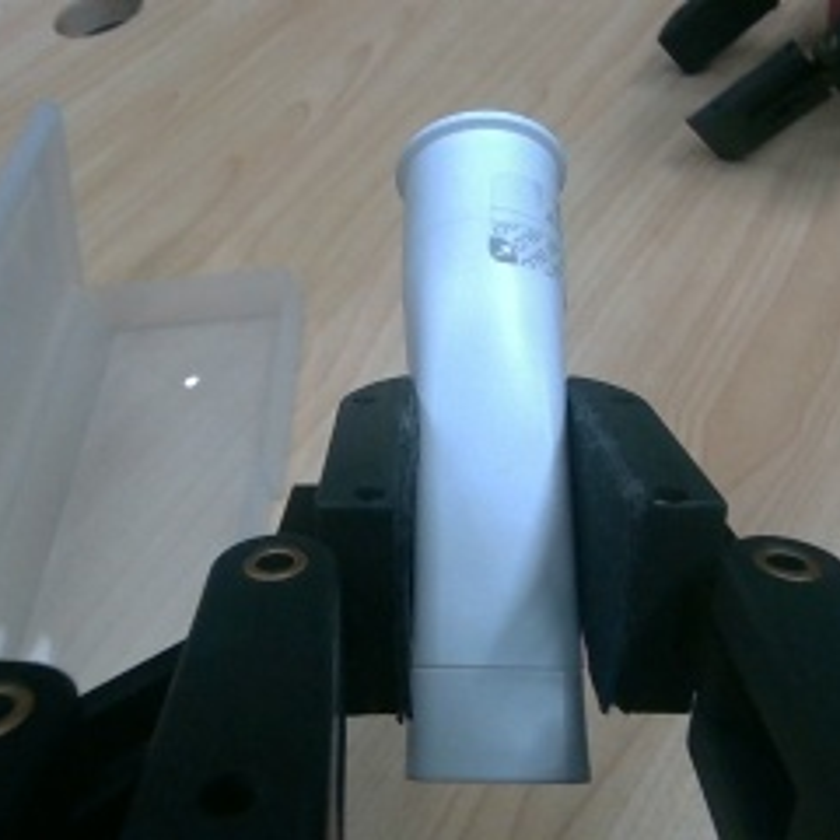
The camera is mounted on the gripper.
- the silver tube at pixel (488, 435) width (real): 1.8 cm.
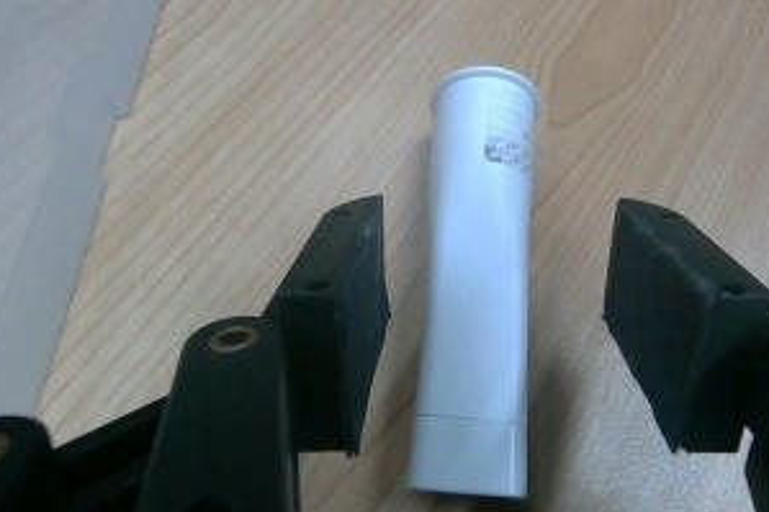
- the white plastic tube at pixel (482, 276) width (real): 1.9 cm.
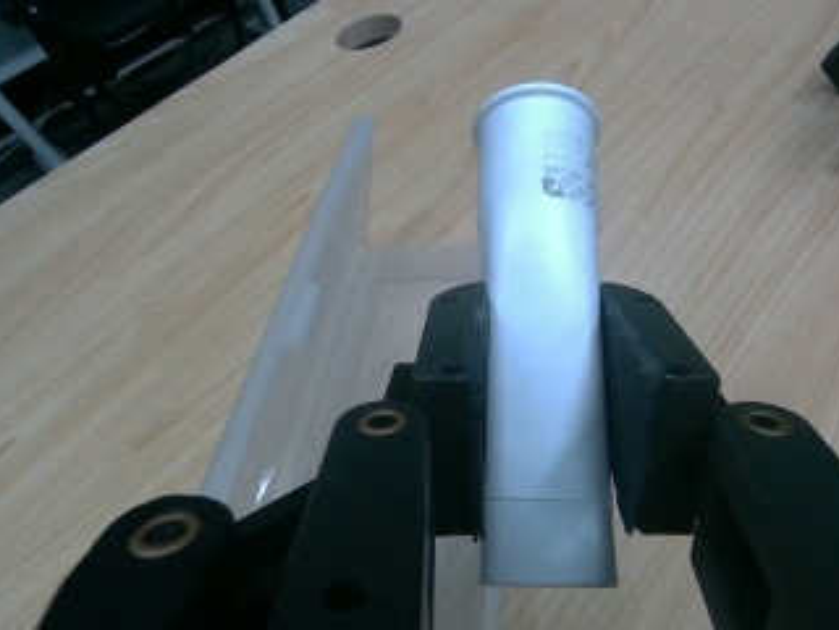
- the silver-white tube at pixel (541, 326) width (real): 1.8 cm.
